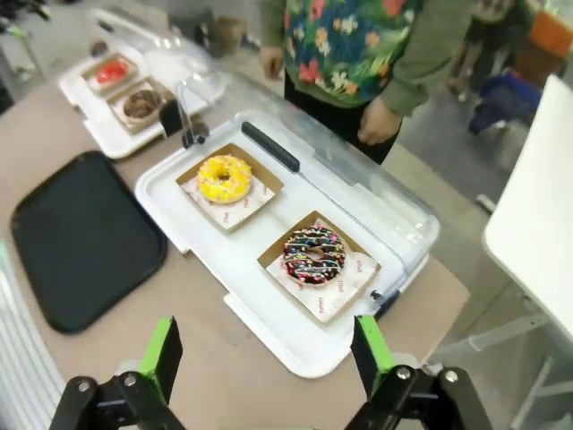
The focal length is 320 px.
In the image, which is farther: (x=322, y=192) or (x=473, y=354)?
(x=473, y=354)

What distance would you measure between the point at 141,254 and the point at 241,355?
0.232 metres

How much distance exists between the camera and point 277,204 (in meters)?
0.556

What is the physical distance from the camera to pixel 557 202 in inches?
23.76

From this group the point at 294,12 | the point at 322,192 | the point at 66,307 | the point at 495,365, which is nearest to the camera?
the point at 322,192

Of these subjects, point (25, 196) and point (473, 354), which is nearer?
point (25, 196)

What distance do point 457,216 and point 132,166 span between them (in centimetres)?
159.3

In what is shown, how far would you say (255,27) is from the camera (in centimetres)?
260.3

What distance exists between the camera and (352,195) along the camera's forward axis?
1.132 feet

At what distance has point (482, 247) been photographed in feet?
4.912

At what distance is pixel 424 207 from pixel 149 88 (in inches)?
26.24

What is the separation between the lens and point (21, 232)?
0.504 m

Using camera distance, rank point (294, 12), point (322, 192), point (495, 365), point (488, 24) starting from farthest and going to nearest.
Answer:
point (488, 24), point (495, 365), point (294, 12), point (322, 192)

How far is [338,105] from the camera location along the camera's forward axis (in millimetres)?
750

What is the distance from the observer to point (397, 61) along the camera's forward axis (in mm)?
598

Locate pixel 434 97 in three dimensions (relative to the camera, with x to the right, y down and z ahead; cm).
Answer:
(111.1, -93.6, 214.5)

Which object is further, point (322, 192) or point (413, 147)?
point (413, 147)

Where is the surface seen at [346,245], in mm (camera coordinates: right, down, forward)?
(93, 36, 498)

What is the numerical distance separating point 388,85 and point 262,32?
410 millimetres

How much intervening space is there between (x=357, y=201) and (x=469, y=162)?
73.11 inches

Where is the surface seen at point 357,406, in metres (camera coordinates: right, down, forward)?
(0.099, 0.259, 0.398)

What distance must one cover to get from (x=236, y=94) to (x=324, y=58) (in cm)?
32.5

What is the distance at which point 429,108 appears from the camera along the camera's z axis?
2.065 m
